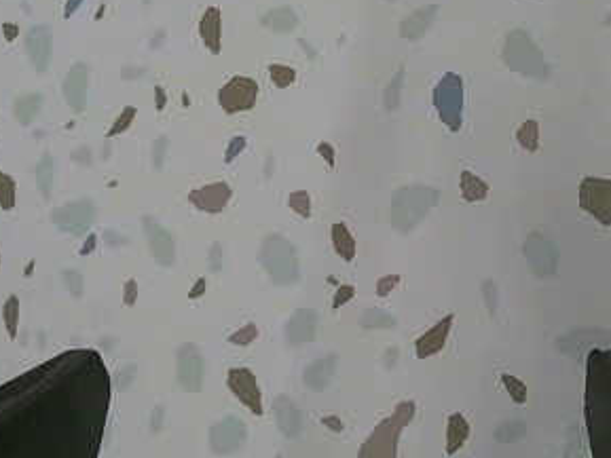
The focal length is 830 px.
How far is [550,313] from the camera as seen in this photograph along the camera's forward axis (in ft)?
0.806

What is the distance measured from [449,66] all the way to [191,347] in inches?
5.72

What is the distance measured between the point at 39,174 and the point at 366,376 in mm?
186

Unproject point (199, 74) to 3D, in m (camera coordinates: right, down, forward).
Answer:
(-0.041, -0.061, 0.330)

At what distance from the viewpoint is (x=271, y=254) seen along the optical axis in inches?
12.02

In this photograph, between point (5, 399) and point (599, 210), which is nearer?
point (5, 399)

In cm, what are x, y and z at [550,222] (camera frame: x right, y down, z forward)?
(7.5, -0.2, 24.7)

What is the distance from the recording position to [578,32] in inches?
9.70

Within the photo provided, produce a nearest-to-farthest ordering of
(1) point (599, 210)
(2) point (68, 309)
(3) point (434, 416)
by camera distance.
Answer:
(1) point (599, 210) → (3) point (434, 416) → (2) point (68, 309)

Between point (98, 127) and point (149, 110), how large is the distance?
0.029 m

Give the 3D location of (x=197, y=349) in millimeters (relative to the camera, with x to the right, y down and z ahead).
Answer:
(-41, 46, 322)

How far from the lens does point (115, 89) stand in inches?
14.00

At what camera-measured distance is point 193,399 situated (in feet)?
1.056

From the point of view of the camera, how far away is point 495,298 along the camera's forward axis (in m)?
0.256

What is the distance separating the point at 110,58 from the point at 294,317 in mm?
144

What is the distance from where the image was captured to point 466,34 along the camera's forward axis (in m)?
0.267

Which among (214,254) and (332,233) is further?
(214,254)

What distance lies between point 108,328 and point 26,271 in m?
0.057

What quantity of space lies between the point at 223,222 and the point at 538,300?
5.00 inches

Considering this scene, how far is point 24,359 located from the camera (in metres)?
0.377

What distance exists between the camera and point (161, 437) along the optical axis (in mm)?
329

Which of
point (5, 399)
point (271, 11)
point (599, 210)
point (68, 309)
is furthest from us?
point (68, 309)

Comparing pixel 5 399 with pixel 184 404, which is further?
pixel 184 404
